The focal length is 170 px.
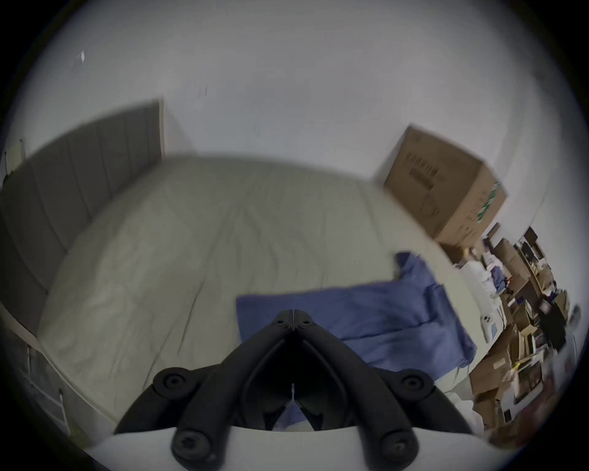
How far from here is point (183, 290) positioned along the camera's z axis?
29.3cm

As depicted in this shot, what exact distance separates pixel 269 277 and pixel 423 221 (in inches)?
34.11

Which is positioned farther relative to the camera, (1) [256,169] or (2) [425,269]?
(1) [256,169]

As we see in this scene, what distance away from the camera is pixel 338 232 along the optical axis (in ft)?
1.775

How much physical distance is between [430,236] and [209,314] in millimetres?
967

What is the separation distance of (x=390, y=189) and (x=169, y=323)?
130.1cm

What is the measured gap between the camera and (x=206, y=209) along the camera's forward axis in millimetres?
481

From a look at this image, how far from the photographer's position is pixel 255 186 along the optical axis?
2.100 ft

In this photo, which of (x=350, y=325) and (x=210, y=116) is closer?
(x=350, y=325)

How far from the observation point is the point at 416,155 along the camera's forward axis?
2.665 feet

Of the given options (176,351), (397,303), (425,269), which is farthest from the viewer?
(425,269)

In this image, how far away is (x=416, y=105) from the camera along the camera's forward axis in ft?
2.352

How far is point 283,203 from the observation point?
589 millimetres

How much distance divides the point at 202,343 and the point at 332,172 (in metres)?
0.999

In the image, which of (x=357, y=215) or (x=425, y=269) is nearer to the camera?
(x=425, y=269)

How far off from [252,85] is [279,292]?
960 millimetres

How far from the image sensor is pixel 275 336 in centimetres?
7.5

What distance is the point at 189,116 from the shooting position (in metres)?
0.705

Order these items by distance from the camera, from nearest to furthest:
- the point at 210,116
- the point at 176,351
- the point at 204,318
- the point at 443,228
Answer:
the point at 176,351 → the point at 204,318 → the point at 443,228 → the point at 210,116

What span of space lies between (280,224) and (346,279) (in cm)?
23.9

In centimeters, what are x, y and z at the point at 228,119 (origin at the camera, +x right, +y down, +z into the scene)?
(-36.4, -63.6, 76.7)

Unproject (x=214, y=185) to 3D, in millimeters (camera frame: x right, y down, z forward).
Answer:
(-299, -190, 591)

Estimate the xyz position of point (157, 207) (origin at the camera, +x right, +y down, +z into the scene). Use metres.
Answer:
(-0.435, -0.091, 0.438)
